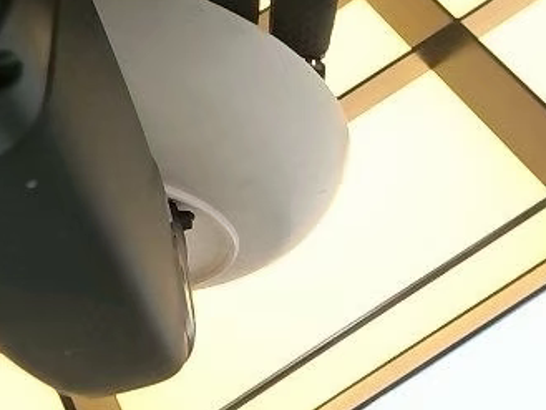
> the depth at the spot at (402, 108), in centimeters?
Roughly 76.4 centimeters
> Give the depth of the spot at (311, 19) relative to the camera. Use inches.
Roughly 5.1 inches
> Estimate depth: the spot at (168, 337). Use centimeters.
Roughly 8.9 centimeters
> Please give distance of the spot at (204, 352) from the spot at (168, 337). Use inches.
Roughly 23.6 inches
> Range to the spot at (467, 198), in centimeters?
Roughly 72.9 centimeters
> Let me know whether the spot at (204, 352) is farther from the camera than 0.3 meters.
Yes
